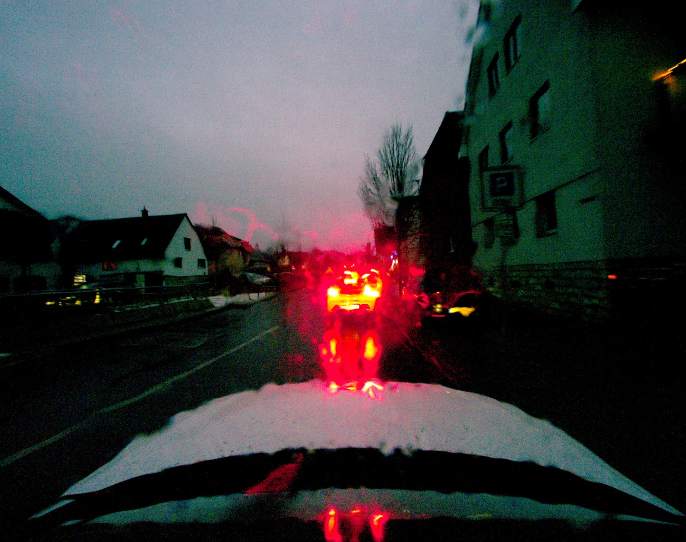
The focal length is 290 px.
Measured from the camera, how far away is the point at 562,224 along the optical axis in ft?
24.7

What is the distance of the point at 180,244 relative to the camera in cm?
3522

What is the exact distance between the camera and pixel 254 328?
8.23 meters

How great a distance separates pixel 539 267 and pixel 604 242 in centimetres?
247

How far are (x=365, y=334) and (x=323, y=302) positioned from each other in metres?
1.70

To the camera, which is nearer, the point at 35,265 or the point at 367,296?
the point at 367,296

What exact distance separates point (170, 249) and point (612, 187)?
37.3 m

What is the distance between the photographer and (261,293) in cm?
2229

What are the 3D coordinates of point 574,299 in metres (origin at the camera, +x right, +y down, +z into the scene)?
(5.68, 0.70, 7.17)

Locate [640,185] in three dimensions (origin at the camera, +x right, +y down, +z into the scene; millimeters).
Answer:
(6221, -1768, 6111)

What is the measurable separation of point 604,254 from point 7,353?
11.8m

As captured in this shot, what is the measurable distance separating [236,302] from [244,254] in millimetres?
49040

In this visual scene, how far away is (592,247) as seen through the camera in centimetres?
653

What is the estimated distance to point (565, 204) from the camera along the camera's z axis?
734cm

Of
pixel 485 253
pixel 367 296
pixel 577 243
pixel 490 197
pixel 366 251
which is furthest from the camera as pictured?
pixel 366 251

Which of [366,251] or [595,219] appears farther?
[366,251]

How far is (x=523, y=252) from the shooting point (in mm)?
9453

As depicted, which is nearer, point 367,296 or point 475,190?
point 475,190

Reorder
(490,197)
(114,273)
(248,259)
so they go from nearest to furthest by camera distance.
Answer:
(490,197) → (114,273) → (248,259)

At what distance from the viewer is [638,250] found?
6112mm

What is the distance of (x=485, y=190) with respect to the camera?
6.11m

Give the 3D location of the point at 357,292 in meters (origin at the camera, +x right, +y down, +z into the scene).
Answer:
(0.44, 0.69, 9.51)

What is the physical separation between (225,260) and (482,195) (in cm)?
5117
